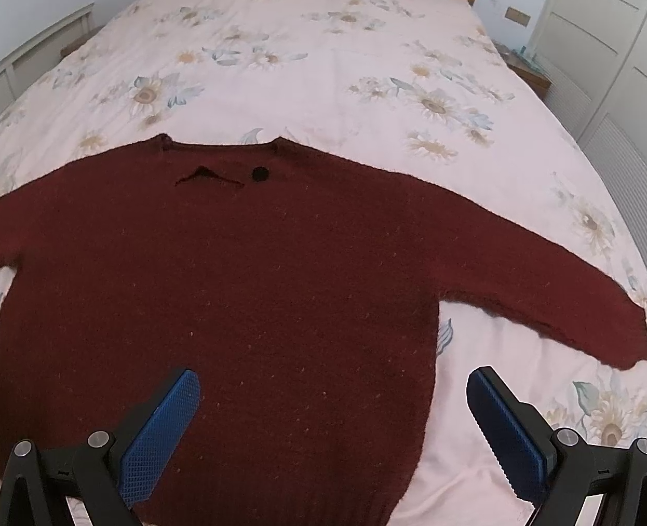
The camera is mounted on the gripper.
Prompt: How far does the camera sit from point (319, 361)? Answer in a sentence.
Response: From the lens, point (319, 361) is about 26.6 centimeters away.

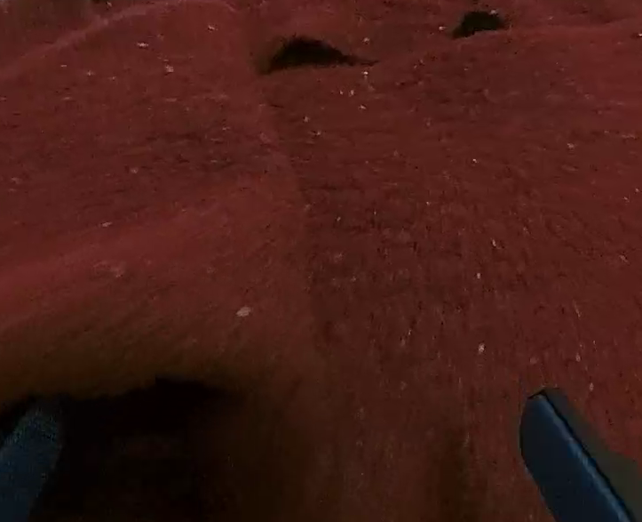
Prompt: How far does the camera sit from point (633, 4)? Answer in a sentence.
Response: From the lens, point (633, 4) is about 18.0 centimeters away.

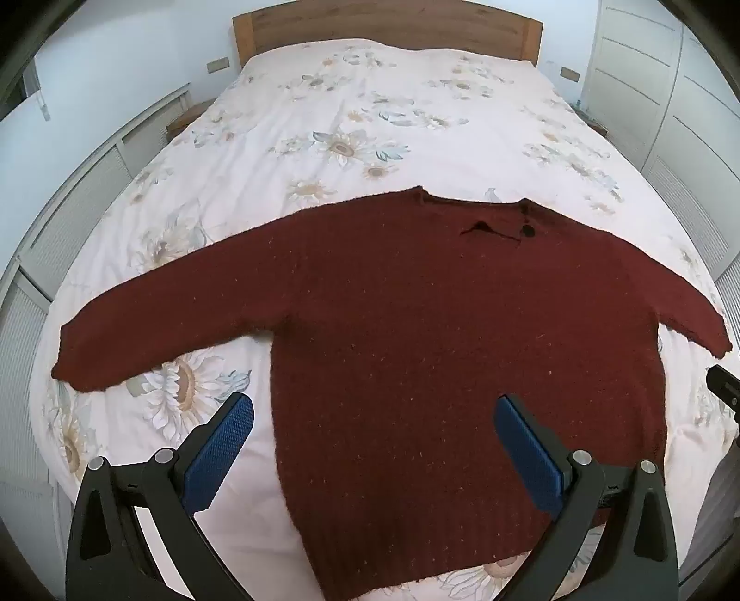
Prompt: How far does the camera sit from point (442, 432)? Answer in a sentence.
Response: From the lens, point (442, 432) is about 22.6 centimeters away.

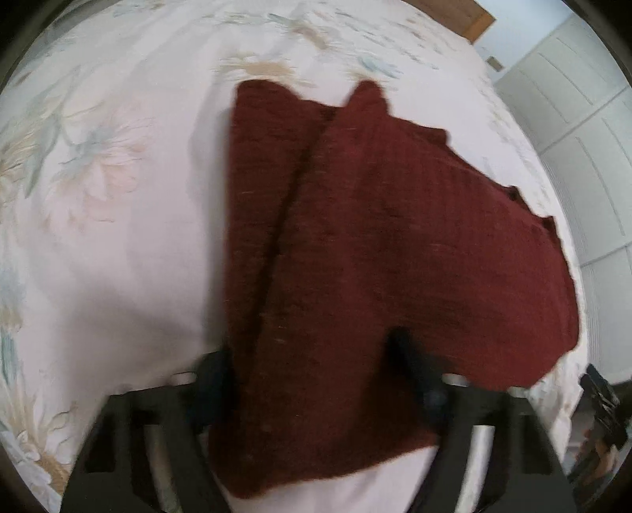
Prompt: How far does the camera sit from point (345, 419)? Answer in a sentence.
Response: From the lens, point (345, 419) is about 8.5 centimeters away.

